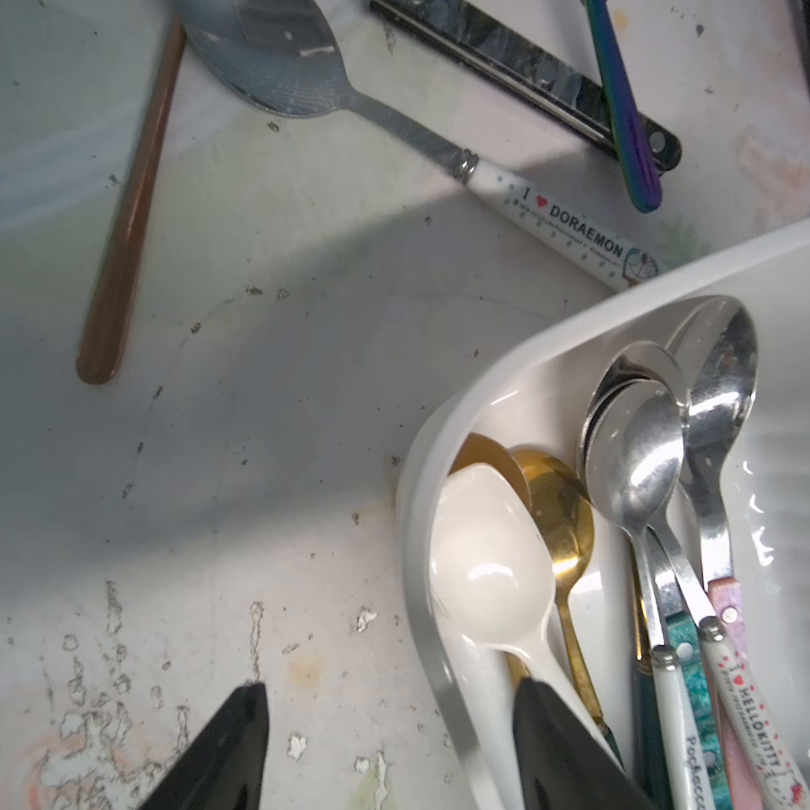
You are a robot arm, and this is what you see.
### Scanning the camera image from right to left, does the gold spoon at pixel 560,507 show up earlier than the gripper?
yes

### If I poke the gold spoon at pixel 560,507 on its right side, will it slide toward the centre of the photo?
yes

